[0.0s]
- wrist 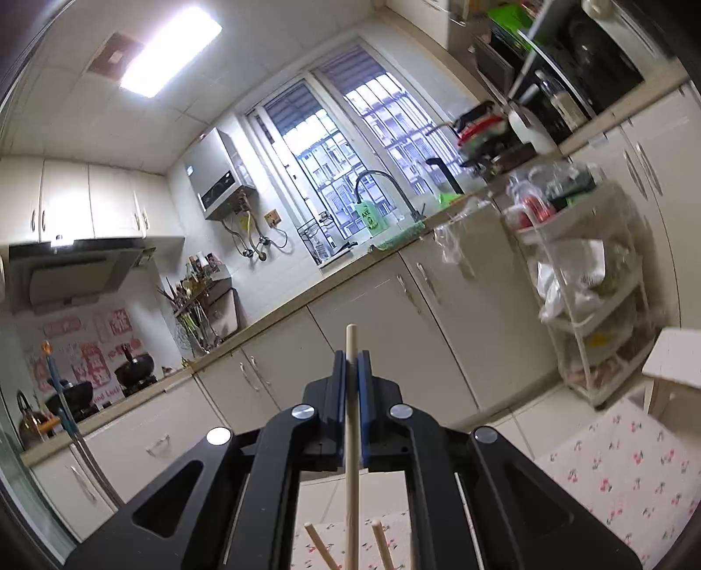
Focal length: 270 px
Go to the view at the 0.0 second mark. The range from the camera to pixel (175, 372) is 1.03 meters.
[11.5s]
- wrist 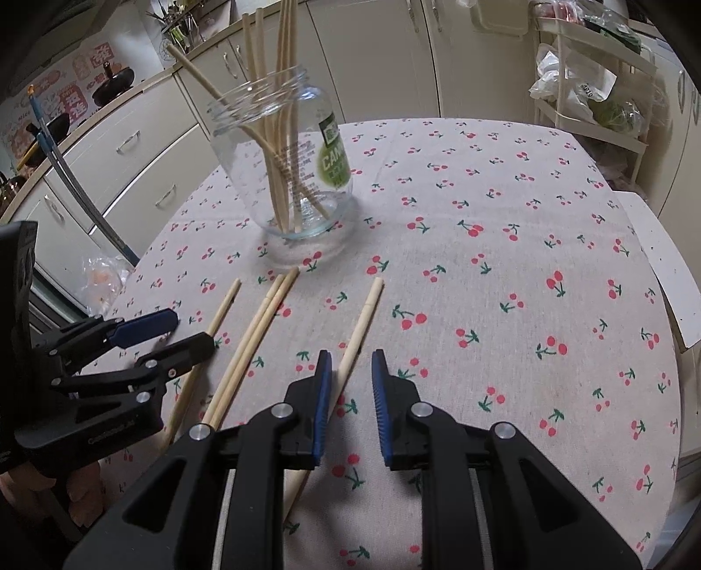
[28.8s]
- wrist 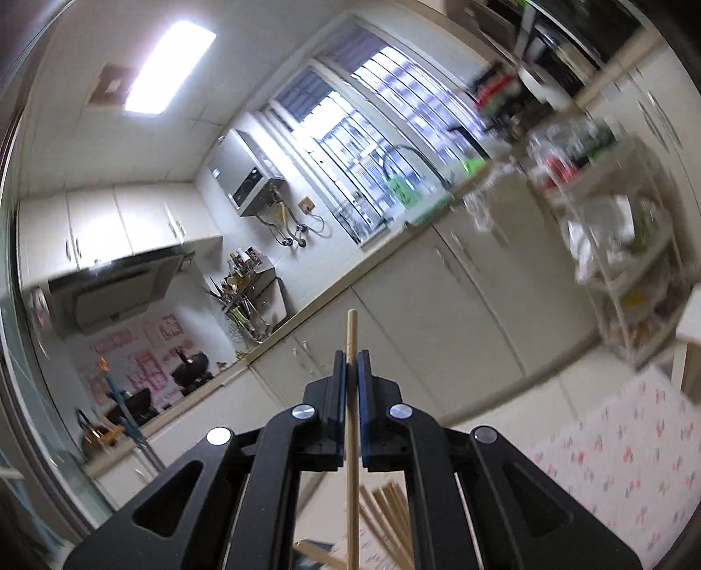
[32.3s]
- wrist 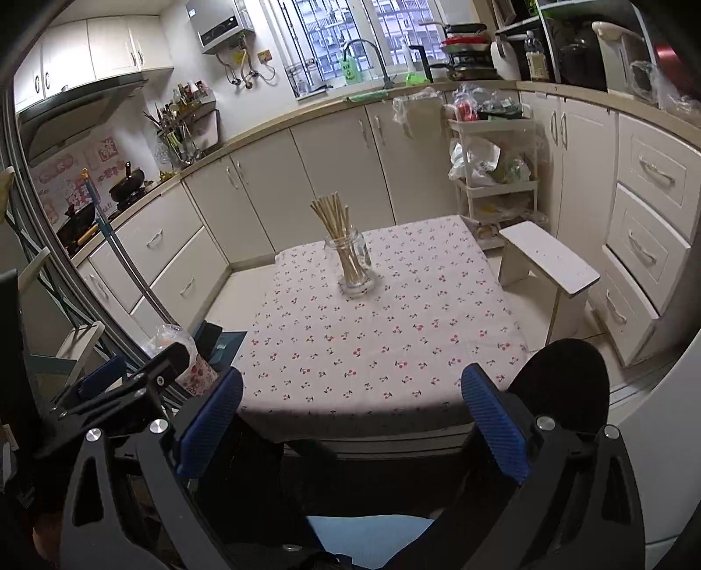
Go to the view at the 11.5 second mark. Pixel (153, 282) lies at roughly 0.21 meters from the camera.
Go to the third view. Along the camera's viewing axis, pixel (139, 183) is 1.29 meters out.
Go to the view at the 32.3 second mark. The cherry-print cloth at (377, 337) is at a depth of 0.41 meters.
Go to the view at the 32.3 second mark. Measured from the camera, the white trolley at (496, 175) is 0.84 meters away.
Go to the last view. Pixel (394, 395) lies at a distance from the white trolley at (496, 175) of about 0.91 meters.
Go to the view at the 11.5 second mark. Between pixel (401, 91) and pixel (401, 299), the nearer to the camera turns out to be pixel (401, 299).
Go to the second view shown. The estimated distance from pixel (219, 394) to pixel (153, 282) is 0.16 meters.
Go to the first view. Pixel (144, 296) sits 1.45 meters from the camera.
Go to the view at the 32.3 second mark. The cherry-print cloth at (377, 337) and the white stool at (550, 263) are 0.58 meters apart.
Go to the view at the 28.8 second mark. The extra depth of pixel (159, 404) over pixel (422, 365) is 0.22 meters.
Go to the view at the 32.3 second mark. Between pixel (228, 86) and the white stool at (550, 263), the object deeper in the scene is pixel (228, 86).
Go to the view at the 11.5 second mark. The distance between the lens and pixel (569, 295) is 0.11 meters.
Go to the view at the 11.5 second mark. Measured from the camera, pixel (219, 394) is 0.13 meters away.
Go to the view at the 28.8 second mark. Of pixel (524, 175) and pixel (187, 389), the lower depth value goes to pixel (524, 175).
